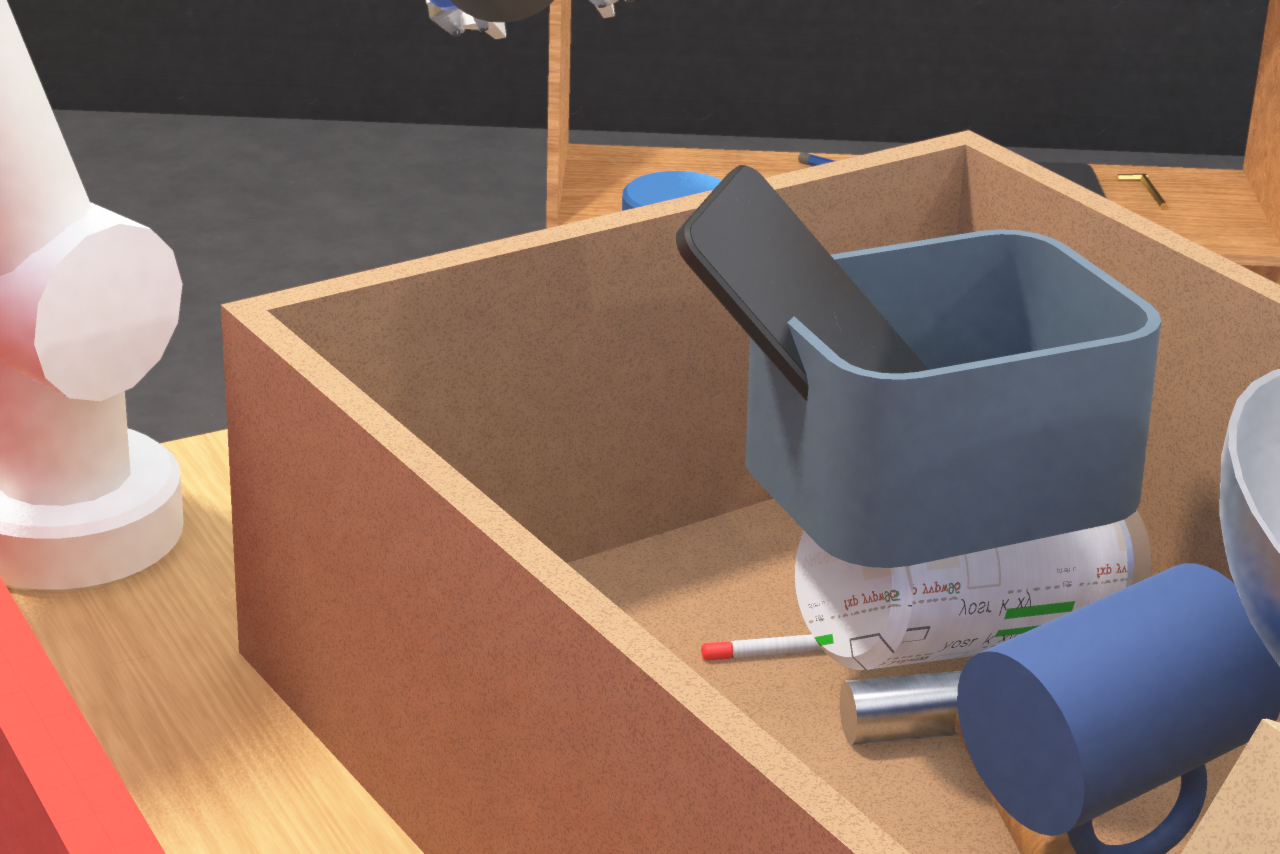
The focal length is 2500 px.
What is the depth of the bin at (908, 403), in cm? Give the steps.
Real size ~ 16.9 cm
Edge pixels: (747, 429), (1155, 365)
Size in pixels = sqrt((1155 - 747)**2 + (429 - 365)**2) = 413 px
Depth = focal length * real size / size in pixels = 2500 * 16.9 / 413 = 102.3 cm
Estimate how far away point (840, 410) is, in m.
0.963
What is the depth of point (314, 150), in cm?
390.9
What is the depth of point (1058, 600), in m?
1.068
